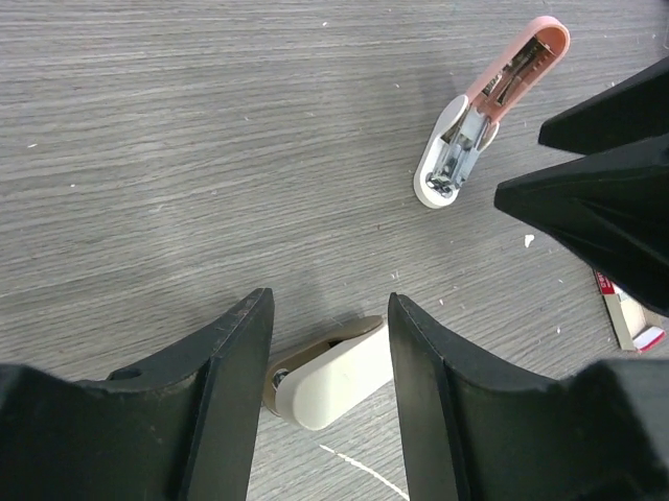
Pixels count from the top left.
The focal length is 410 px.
Prompt: Determine whether the spot at pixel (233,229) is positioned at a distance of less than 20 inches from the camera.
Response: yes

Prompt: How far off is the spot at pixel (277,209) from whoever took this picture (inches)?
Response: 8.1 inches

Prompt: Tell me how far into the scene the spot at pixel (286,27) sits, measured from the camera. I need it in inches.
Response: 8.7 inches

Prompt: camera-to-spot at pixel (255,36) minus camera-to-spot at pixel (208,431) (inches)?
Response: 5.5 inches

Prompt: At what distance from the camera does the spot at pixel (312,54) appear (inches)?
Response: 8.9 inches

Prompt: How far into the scene is the spot at pixel (77,200), counting from the camera (inches)?
Response: 6.8 inches

Prompt: How far is the spot at pixel (208,431) located from the spot at pixel (255,36) (inches)?
Response: 8.0 inches

